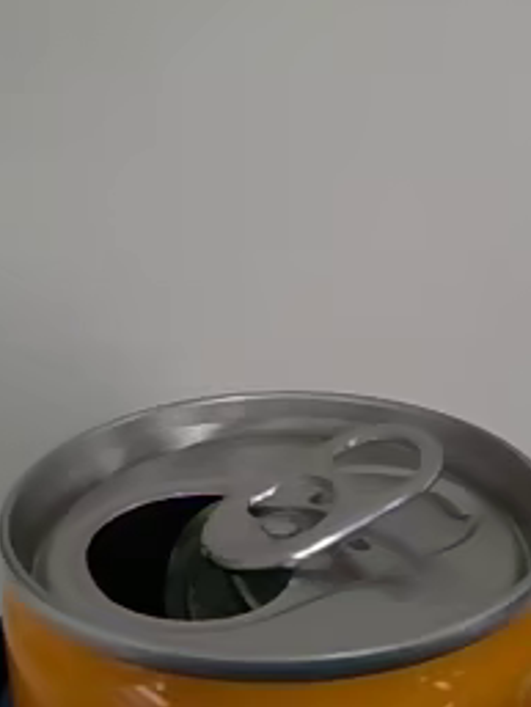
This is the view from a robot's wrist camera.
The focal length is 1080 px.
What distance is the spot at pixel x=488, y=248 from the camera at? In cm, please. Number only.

34.5

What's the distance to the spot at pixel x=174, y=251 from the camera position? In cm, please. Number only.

32.9

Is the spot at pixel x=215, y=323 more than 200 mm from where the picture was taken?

yes

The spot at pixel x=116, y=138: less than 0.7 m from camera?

yes

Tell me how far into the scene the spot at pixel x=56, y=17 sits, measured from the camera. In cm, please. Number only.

36.6

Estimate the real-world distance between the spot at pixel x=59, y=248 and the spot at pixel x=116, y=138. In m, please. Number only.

0.046

